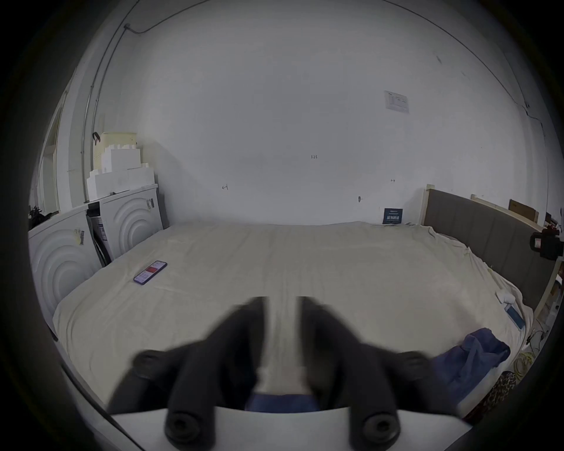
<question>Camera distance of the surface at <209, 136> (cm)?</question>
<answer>104.4 cm.</answer>
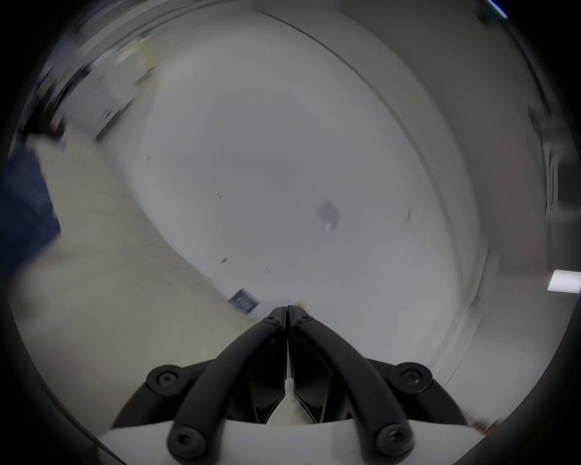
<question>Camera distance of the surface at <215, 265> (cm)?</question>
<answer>109.3 cm.</answer>
